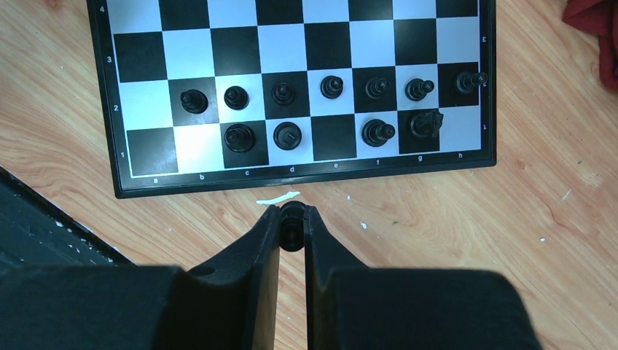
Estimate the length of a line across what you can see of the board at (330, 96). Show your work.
Real span ≈ 27.7 cm
Endpoints: (101, 98), (495, 95)
Span in the image = √((495 − 101)² + (98 − 95)²) = 394 px
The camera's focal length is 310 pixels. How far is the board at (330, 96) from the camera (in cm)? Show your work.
Distance = focal length × real span / span in the image = 310 × 27.7 / 394 = 21.8 cm
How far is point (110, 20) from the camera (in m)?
0.202
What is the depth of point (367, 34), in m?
0.216
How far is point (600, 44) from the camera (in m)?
0.248
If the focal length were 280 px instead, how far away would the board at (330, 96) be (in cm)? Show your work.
Distance = focal length × real span / span in the image = 280 × 27.7 / 394 = 19.7 cm
